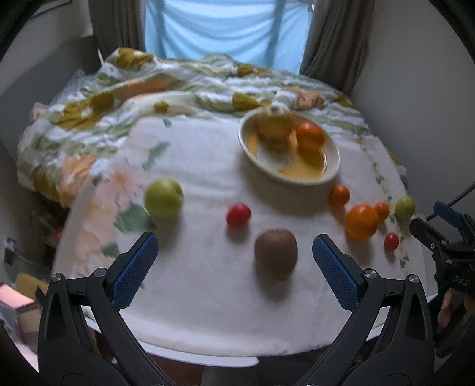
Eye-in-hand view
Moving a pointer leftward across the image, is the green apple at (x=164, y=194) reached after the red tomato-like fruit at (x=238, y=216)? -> yes
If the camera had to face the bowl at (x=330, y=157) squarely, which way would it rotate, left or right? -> right
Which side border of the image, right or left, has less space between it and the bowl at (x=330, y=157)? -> right
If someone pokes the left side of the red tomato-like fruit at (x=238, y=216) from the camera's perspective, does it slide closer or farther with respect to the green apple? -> farther
